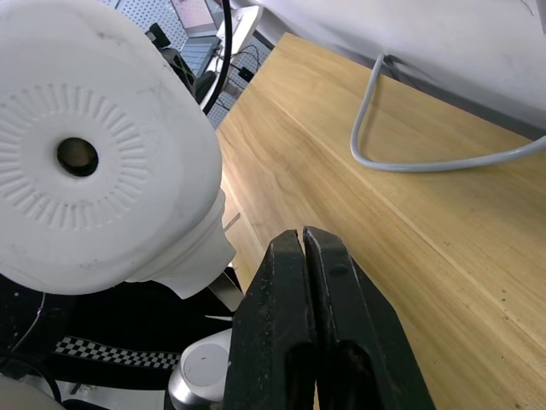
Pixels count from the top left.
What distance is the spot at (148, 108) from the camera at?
3.0 inches
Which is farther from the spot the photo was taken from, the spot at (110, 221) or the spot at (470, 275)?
The spot at (470, 275)
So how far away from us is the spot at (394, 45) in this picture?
14.1 inches
